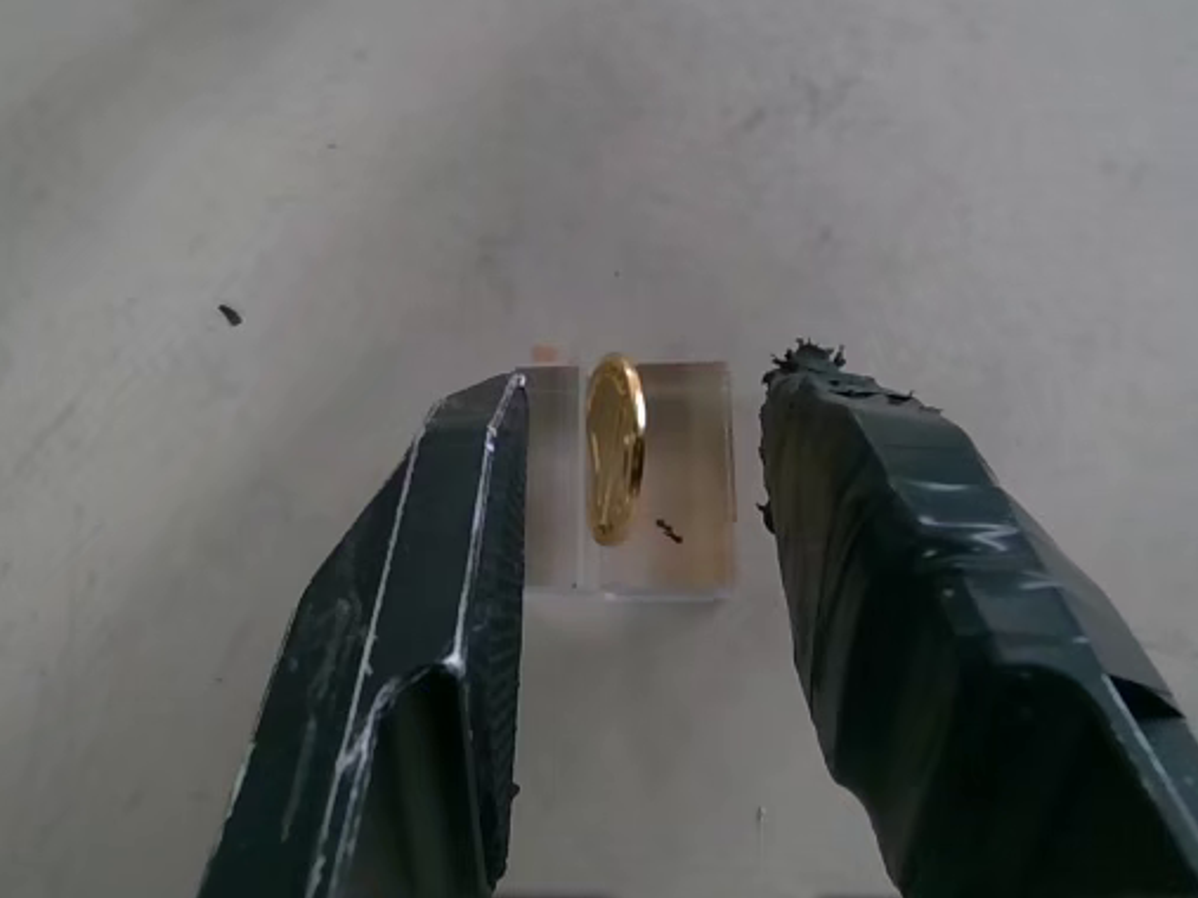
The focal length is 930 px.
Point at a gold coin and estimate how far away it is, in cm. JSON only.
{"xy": [617, 405], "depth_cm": 12.0}
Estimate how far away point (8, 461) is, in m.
0.142
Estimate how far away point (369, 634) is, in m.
0.063
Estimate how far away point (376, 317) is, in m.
0.145
